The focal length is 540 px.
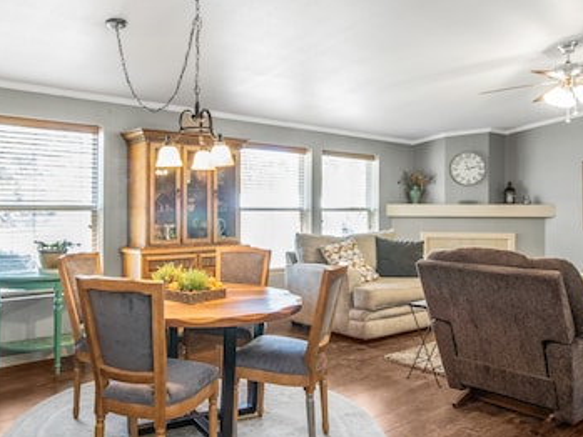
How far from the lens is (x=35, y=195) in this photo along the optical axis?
4.21 meters

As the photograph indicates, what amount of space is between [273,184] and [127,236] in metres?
2.05

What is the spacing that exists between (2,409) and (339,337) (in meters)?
3.16

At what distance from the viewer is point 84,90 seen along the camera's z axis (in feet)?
14.3

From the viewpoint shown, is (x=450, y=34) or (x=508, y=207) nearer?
(x=450, y=34)

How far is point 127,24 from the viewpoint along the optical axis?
3.15 metres

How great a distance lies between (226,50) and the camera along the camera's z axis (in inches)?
150

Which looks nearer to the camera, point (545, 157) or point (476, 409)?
point (476, 409)

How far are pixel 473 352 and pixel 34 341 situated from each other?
3.25 meters

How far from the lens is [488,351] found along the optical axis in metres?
3.43

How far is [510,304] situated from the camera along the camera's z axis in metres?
3.18

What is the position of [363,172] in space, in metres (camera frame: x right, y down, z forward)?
(0.94, -0.63, 7.48)

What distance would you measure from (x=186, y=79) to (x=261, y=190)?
2.03 metres

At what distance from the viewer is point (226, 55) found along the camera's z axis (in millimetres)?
3909

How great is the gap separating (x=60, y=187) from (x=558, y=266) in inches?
144

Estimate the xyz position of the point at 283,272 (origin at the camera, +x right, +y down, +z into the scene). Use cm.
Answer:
(-12, 63, 626)

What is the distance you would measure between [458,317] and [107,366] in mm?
2181

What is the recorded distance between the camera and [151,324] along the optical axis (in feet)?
7.20

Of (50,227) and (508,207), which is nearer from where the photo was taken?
(50,227)

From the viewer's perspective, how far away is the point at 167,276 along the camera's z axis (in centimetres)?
298

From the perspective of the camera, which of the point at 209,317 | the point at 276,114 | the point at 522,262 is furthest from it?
the point at 276,114

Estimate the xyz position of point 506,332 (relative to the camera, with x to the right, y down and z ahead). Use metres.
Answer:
(1.22, 0.66, 3.28)

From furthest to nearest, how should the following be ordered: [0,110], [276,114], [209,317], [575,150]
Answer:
[575,150] > [276,114] > [0,110] > [209,317]
